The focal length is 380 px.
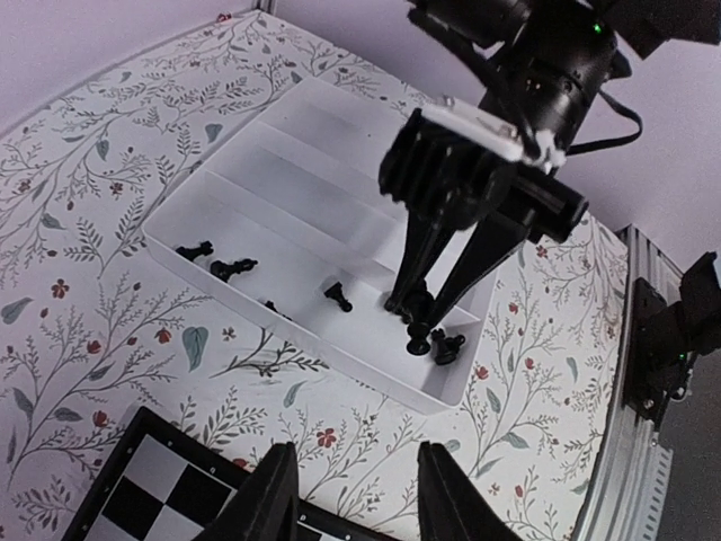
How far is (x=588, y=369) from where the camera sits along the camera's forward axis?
0.34 meters

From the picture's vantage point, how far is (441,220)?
111 mm

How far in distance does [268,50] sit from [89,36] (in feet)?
0.82

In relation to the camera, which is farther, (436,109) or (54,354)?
(54,354)

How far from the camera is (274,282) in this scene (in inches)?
11.70

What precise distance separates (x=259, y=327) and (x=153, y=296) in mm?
86

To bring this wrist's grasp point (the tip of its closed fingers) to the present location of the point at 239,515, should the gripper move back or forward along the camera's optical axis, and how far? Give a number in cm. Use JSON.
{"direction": "back", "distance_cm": 3.4}

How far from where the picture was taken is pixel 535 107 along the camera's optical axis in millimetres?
168

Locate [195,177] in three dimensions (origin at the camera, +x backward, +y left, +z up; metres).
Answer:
(-0.301, 0.137, 0.074)

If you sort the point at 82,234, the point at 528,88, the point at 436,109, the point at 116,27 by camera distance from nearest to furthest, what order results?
the point at 436,109
the point at 528,88
the point at 82,234
the point at 116,27

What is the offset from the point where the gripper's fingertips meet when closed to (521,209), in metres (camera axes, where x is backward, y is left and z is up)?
(-0.076, -0.077, 0.078)

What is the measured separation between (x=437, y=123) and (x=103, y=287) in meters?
0.27

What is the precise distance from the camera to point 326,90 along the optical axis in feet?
1.45

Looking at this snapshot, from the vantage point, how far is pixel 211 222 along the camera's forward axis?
0.985 ft

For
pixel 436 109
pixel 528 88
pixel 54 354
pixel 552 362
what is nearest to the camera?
pixel 436 109

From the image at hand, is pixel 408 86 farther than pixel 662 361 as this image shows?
Yes

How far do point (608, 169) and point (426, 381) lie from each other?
1.460ft

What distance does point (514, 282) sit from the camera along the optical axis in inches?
14.55

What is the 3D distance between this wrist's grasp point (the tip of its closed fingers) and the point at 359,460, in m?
0.17

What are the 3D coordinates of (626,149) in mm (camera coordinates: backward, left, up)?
(-445, -390, 167)

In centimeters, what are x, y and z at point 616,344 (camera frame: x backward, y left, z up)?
(-37.0, -30.1, -9.2)

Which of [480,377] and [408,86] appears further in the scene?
[408,86]

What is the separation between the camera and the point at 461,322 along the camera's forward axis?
0.31m

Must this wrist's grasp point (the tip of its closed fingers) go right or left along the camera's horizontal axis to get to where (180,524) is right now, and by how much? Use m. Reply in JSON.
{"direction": "left", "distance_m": 0.107}

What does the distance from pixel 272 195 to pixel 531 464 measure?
326mm

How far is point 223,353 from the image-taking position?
10.20 inches

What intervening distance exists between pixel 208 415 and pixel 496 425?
0.733ft
